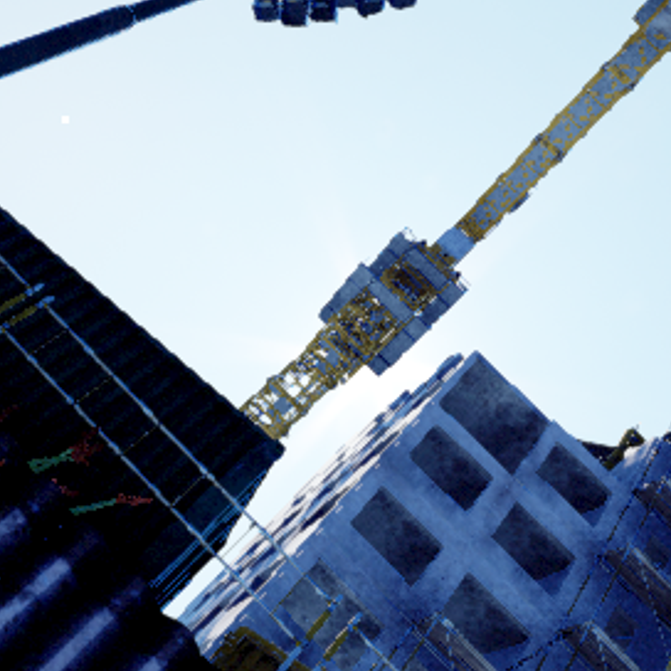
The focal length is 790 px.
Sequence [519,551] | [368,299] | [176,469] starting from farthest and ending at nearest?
[368,299], [519,551], [176,469]

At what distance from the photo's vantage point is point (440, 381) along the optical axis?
115ft

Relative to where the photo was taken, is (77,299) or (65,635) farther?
(77,299)

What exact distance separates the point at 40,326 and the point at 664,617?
95.4 ft

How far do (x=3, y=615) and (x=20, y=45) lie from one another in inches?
279

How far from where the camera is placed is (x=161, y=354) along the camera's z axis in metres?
8.51

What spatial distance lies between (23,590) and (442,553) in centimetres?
2366

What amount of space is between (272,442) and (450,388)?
24.5 metres

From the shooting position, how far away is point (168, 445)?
7.79m

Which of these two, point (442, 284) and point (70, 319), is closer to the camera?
point (70, 319)

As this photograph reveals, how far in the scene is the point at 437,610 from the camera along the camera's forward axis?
26180 mm

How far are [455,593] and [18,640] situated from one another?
26035mm

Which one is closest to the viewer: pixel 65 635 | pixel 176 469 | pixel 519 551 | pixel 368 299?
pixel 65 635

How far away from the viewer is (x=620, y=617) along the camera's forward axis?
1235 inches

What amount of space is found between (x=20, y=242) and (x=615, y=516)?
2882cm

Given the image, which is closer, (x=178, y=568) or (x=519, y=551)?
(x=178, y=568)

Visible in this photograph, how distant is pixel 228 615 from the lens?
2453 centimetres

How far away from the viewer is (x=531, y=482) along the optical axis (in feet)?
103

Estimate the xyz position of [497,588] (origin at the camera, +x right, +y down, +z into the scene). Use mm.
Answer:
(5208, 8690, 27875)

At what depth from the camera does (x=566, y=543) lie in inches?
1203

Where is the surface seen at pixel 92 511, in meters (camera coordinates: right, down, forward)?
(-2.29, 1.66, 7.01)

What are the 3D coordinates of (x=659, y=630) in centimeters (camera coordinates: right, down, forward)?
(1030, 983, 2797)

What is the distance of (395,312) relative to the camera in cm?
4894
